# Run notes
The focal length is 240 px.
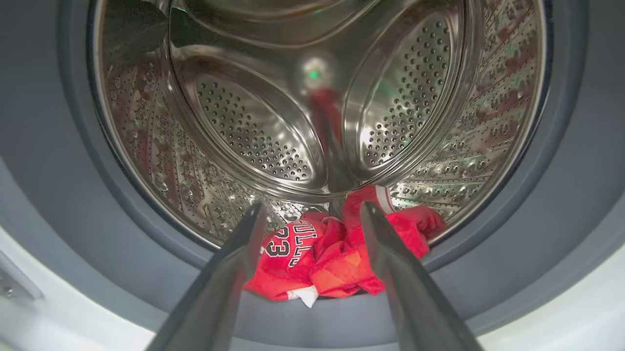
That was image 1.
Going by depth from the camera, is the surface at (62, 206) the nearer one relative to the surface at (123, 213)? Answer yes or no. Yes.
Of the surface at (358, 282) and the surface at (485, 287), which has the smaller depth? Looks like the surface at (485, 287).
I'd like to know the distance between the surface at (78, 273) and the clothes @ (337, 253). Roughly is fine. About 182 millimeters.
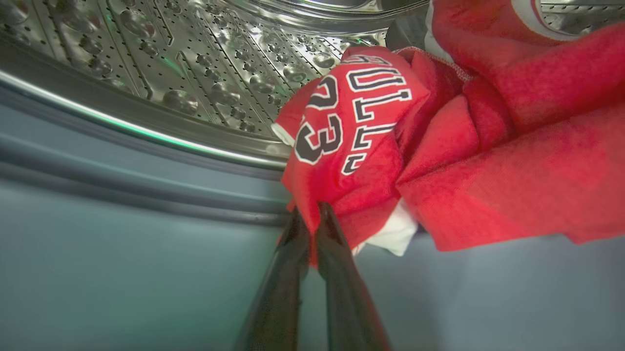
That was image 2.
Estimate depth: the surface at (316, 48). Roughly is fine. Approximately 276 millimeters.
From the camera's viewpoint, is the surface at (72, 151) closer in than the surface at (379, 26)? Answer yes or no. Yes.
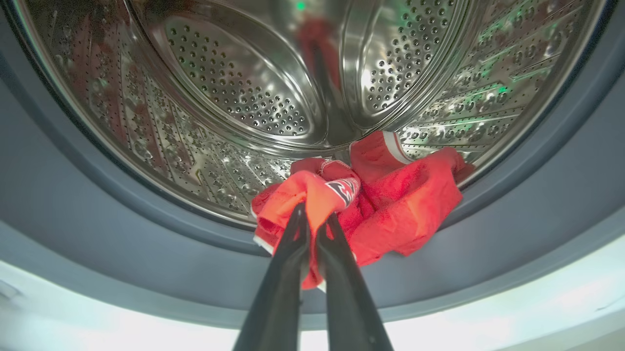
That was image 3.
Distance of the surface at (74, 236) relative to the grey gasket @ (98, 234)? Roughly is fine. It comes to 13 millimeters.
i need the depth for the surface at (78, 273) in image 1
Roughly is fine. 146 millimeters, roughly.
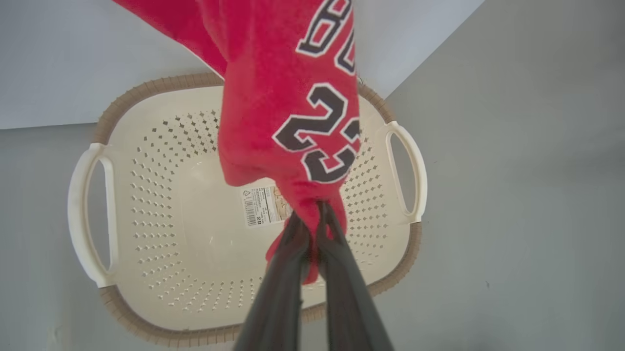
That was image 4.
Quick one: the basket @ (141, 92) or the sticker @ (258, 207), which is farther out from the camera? I think the sticker.
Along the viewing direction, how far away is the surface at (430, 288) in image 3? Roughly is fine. Roughly 156 millimeters from the viewpoint.
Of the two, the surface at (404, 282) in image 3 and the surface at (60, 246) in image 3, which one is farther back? The surface at (404, 282) in image 3 is further away.
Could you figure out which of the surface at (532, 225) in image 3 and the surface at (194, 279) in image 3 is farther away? I think the surface at (194, 279) in image 3.
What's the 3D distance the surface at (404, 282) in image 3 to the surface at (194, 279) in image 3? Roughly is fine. Roughly 151 millimeters in a straight line.
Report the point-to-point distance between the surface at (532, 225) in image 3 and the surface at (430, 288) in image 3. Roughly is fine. Straight line: 70 millimeters.
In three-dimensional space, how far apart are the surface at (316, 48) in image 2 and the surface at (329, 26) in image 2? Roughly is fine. About 36 millimeters.
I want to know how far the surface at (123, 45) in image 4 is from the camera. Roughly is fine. Close to 188 millimeters.
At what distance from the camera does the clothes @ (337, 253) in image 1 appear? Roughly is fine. It's 203 millimeters away.
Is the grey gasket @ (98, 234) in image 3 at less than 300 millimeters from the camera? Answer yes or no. Yes.
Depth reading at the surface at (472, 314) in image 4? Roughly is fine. About 417 millimeters from the camera.
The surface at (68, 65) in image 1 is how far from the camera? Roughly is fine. That's 154 millimeters.
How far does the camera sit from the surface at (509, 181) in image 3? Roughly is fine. Somewhere near 141 millimeters.
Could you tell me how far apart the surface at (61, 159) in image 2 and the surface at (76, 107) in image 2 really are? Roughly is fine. My estimate is 25 millimeters.
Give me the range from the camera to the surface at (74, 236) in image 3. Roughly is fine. It's about 133 millimeters away.
